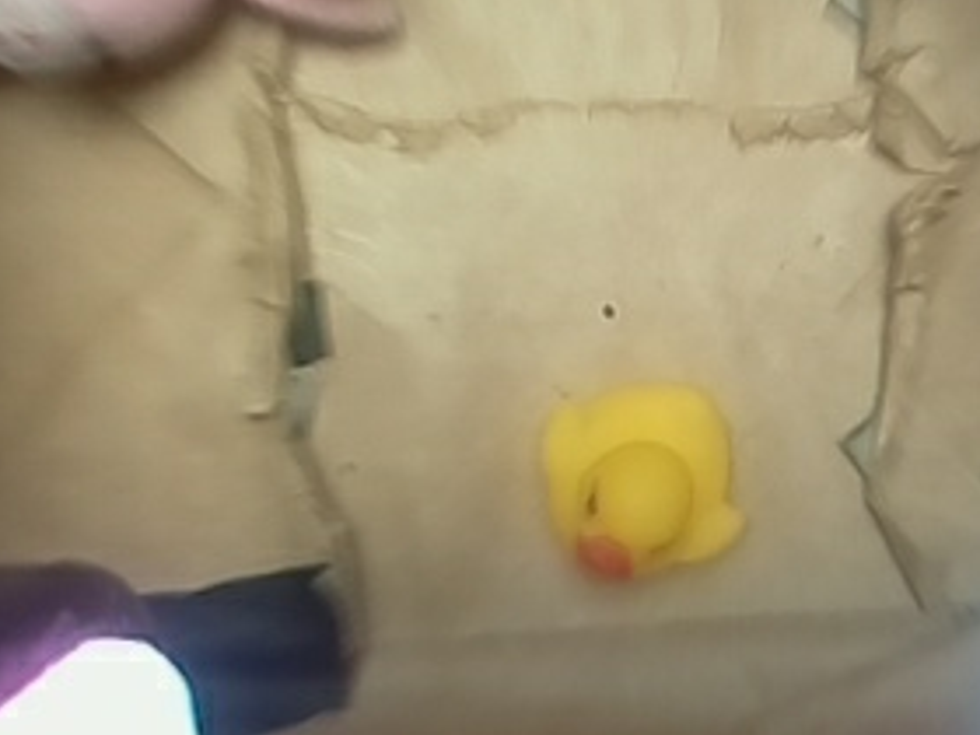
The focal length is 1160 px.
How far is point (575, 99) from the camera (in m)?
0.206
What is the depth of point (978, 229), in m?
0.203
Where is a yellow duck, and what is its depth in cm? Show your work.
Location: (638, 460)
Edges: (624, 388), (656, 567)
Apparent size = √((656 − 624)² + (567 − 388)²) = 182 px
True size ≈ 3.1 cm
Distance from the camera = focal length × true size / apparent size = 1160 × 3.1 / 182 = 19.8 cm
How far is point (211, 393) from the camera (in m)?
0.198
